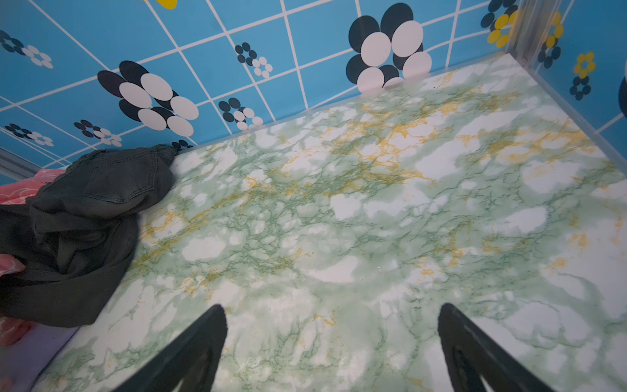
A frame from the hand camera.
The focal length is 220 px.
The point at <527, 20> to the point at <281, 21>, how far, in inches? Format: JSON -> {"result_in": 15.8}
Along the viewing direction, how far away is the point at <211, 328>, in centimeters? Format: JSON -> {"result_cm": 8.4}
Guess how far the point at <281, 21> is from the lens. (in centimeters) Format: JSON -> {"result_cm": 36.9}
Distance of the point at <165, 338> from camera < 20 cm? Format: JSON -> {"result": false}
